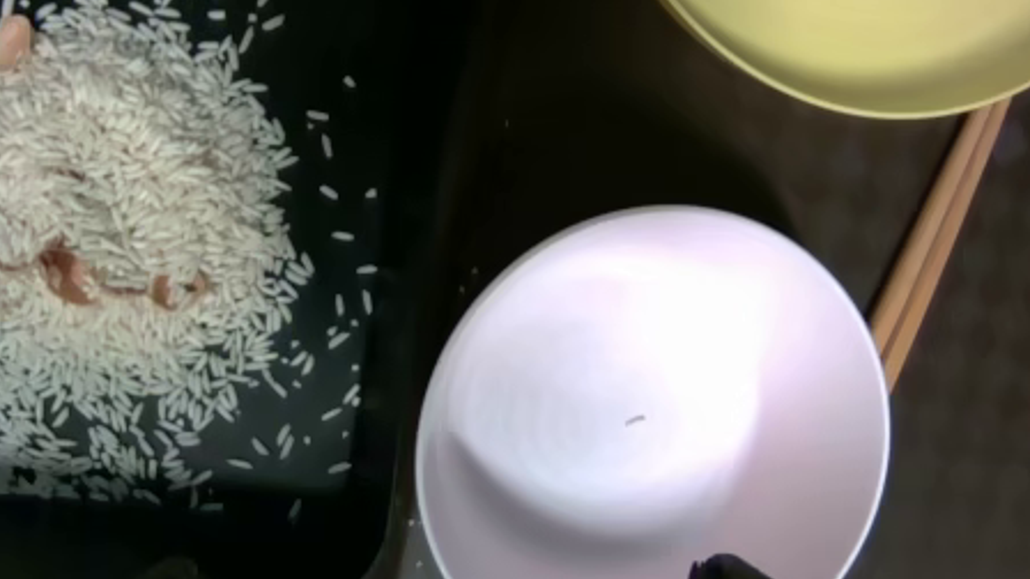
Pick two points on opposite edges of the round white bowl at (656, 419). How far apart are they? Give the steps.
Real size ≈ 12.0 cm
Opposite edges: (439, 568), (861, 315)
Size in the image = √((861 - 439)² + (568 - 315)²) = 492 px
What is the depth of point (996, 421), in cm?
24.4
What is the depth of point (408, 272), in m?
0.208
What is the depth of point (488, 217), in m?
0.214
